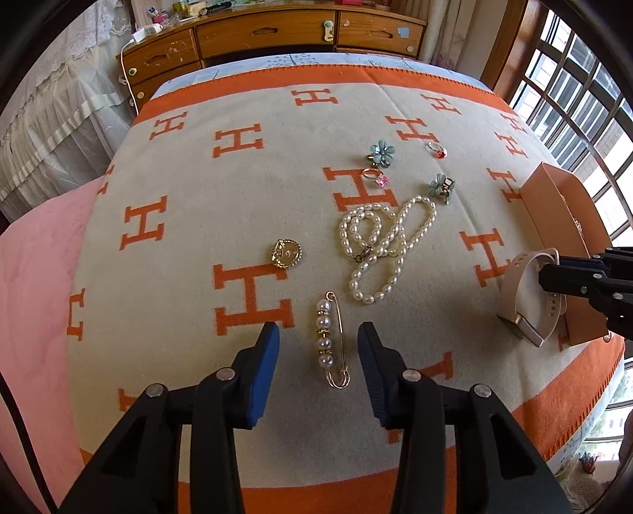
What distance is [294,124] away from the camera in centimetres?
20.1

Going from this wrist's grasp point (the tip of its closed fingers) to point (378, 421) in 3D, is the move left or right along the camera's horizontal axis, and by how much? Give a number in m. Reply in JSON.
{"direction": "right", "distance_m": 0.035}

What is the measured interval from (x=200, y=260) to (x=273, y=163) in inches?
3.72

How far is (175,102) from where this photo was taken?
23.6 centimetres

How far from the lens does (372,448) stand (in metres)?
0.105

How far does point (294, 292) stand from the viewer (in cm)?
13.9

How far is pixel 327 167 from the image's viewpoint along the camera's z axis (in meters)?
0.178

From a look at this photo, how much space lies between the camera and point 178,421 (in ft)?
0.203

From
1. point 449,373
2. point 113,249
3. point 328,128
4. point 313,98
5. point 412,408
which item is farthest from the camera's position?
point 313,98

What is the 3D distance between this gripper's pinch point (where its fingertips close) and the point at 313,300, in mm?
18

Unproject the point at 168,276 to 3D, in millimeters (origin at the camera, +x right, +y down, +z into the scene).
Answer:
(-98, 6, 141)

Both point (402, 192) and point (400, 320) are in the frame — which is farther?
point (402, 192)

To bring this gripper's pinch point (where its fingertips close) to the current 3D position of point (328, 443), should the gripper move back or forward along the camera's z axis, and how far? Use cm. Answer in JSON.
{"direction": "back", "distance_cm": 2.4}

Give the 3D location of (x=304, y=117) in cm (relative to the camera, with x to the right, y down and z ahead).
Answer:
(-1.1, -14.9, 20.7)

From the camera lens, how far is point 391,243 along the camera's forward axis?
153 mm

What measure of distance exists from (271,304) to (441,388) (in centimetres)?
9.8

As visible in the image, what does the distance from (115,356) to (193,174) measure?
15.7 cm

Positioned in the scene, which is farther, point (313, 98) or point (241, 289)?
point (313, 98)

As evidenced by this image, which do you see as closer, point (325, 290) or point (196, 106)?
point (325, 290)

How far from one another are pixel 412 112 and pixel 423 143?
6.1 centimetres

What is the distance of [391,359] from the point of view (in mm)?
87

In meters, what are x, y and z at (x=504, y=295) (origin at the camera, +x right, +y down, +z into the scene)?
(0.133, 0.020, 0.132)

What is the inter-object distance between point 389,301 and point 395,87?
0.964ft

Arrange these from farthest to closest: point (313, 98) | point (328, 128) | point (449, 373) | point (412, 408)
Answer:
point (313, 98), point (328, 128), point (449, 373), point (412, 408)

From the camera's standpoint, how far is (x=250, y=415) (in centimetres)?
6.4

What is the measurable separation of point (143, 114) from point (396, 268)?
38.0 centimetres

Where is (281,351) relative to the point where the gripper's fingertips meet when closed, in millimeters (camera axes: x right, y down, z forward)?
(-18, 10, -4)
